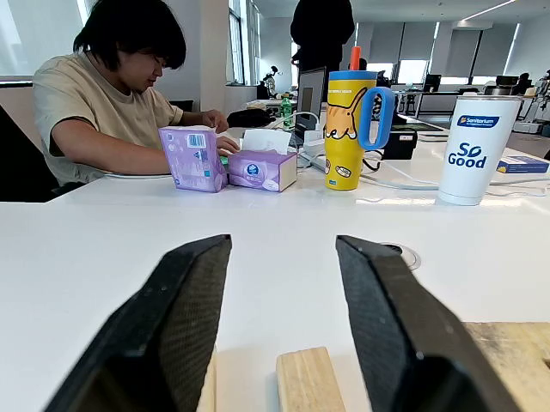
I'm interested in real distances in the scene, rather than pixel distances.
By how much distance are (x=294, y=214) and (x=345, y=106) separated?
0.210 meters

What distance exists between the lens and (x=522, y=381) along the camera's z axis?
0.499 ft

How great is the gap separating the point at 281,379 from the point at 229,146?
49.6 cm

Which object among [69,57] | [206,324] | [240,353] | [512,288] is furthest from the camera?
[69,57]

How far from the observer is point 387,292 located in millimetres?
60

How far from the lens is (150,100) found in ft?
2.893

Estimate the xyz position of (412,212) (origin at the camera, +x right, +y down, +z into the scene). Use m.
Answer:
(0.217, -0.019, 0.427)

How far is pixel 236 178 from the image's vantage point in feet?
1.788

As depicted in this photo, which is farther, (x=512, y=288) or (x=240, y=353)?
(x=512, y=288)

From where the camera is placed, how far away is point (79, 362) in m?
0.049

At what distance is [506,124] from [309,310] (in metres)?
0.408

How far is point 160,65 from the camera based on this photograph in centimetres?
76.4

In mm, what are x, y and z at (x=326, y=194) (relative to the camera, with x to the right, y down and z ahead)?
(90, -58, 510)

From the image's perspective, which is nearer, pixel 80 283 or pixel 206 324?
pixel 206 324

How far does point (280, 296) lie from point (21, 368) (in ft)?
0.681

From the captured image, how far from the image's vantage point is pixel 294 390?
0.158 meters

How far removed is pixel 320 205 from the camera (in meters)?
0.456

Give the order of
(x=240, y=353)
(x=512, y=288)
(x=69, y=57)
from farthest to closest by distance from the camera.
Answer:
(x=69, y=57) → (x=512, y=288) → (x=240, y=353)

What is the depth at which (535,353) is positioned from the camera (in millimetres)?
168

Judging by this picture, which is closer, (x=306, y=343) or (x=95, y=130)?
(x=306, y=343)

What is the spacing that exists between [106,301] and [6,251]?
0.201 metres

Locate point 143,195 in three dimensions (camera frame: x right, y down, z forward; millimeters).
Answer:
(-269, -56, 510)

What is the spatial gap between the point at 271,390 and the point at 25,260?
338 mm
